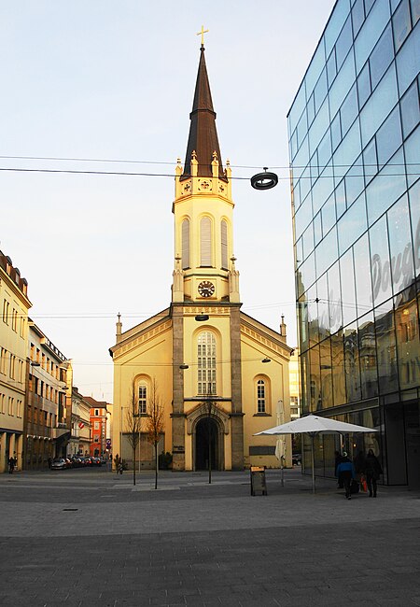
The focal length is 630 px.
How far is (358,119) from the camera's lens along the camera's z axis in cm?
2527

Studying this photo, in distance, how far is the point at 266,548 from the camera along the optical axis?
10.6m

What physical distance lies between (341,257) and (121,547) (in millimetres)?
18763

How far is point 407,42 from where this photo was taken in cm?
2048

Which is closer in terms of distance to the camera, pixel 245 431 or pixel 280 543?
pixel 280 543

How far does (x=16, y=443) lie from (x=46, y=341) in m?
18.0

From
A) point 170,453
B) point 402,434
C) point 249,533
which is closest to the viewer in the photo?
point 249,533

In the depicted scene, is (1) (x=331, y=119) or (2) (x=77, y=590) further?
(1) (x=331, y=119)

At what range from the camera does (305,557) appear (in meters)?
9.64

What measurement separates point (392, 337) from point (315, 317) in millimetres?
9684

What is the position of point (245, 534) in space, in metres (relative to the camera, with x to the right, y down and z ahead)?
(0.69, 4.53, 12.38)

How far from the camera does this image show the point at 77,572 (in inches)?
350

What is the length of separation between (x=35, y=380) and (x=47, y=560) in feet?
186

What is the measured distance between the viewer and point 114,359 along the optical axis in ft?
184

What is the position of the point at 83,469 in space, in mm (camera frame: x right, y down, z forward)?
(-13463, 17636, 67250)

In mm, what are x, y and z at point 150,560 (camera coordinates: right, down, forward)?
(-914, 3966, 9742)

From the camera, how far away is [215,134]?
6059 centimetres

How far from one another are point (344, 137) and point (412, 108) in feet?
22.7

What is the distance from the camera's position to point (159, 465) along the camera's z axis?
2053 inches

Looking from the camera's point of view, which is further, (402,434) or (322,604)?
(402,434)

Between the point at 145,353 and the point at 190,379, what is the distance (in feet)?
19.3

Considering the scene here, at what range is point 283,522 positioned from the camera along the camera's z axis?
14.3 metres

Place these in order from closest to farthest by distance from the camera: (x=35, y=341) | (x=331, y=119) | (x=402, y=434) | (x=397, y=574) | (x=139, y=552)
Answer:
1. (x=397, y=574)
2. (x=139, y=552)
3. (x=402, y=434)
4. (x=331, y=119)
5. (x=35, y=341)
